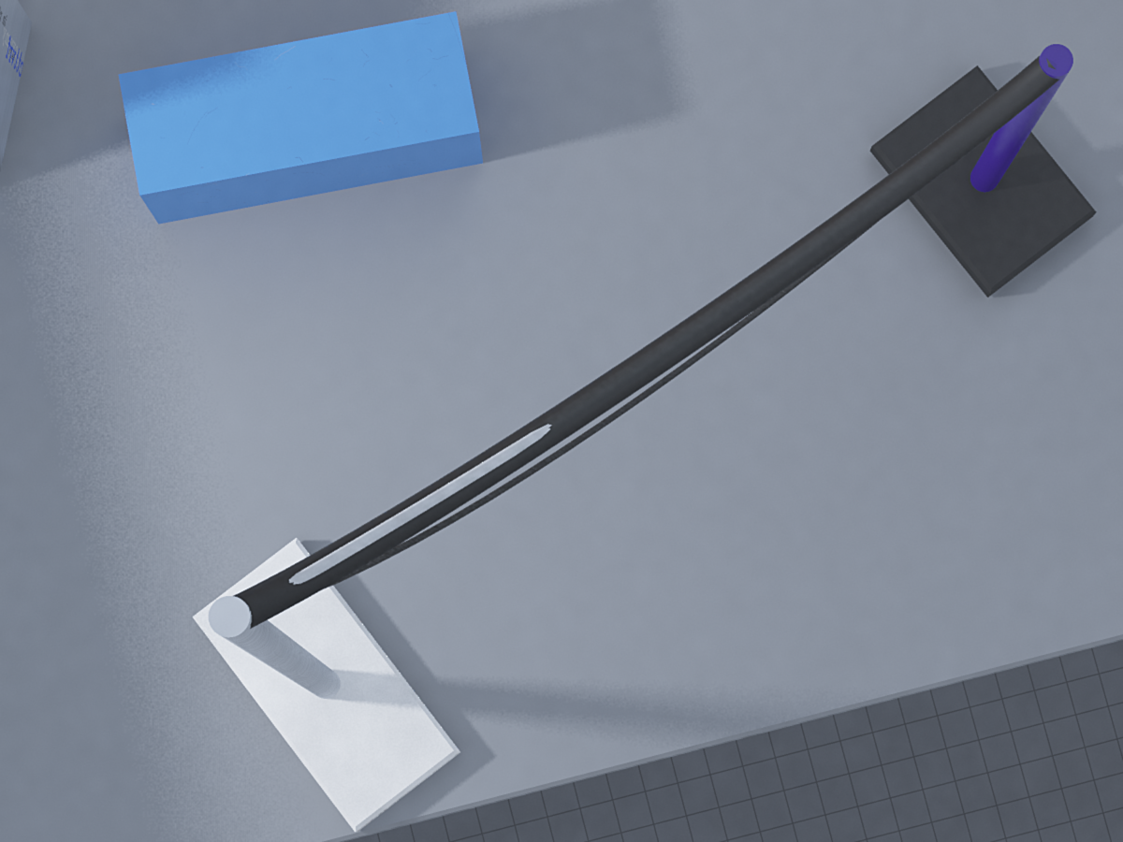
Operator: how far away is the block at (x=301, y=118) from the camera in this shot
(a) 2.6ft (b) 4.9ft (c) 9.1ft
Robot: (b)
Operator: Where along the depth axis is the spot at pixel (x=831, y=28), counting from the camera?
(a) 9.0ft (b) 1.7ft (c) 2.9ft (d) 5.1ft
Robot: (d)
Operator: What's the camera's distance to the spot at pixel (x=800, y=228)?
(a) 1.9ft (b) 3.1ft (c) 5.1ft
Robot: (c)
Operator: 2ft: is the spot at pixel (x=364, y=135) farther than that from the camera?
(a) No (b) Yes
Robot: (b)
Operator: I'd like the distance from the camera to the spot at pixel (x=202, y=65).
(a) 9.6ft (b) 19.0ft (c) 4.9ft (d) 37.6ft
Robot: (c)
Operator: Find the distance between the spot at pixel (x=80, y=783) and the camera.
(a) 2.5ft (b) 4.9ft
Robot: (b)
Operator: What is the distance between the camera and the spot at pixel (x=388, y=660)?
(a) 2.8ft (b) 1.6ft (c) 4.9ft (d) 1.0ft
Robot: (c)
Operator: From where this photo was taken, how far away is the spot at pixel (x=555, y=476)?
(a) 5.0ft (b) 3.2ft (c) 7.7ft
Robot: (a)
